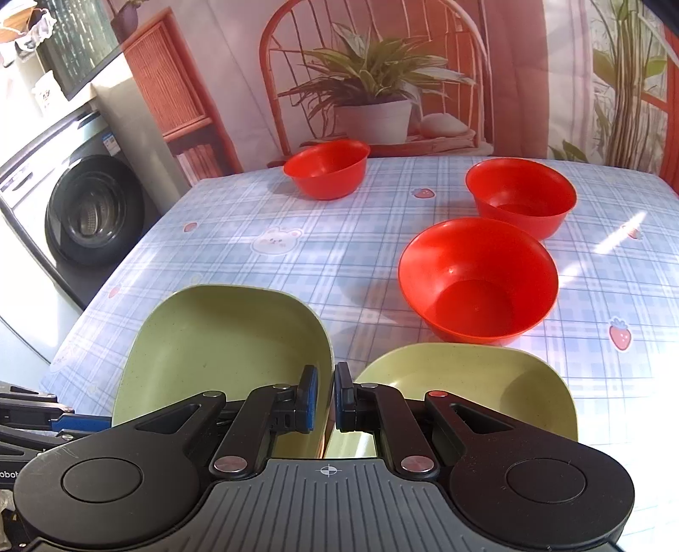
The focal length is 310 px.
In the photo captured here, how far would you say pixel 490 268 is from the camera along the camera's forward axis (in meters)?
0.239

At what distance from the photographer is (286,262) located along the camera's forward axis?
0.342 m

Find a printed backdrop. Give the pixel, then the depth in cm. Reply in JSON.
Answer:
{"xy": [382, 63], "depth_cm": 42.5}

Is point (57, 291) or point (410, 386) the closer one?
point (410, 386)

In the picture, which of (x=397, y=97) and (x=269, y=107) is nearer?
(x=397, y=97)

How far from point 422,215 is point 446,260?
0.353 feet

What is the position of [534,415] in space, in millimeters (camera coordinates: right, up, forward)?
(133, -75, 158)

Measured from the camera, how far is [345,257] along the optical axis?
32.2 cm

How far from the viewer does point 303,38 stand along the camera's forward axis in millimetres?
416

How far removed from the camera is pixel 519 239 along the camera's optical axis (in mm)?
212

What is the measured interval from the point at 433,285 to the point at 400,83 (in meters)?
0.408

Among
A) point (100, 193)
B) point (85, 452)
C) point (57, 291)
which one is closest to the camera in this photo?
point (85, 452)

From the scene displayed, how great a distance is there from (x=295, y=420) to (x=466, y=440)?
51mm

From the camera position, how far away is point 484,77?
15.32 inches

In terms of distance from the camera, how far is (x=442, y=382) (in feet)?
0.647

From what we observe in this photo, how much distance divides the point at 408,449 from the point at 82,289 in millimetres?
1418

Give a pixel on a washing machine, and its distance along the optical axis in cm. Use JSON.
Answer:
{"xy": [85, 212], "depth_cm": 107.1}

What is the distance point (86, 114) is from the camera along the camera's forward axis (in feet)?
3.046

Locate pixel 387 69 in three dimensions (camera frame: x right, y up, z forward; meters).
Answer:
(0.107, 0.383, 0.431)
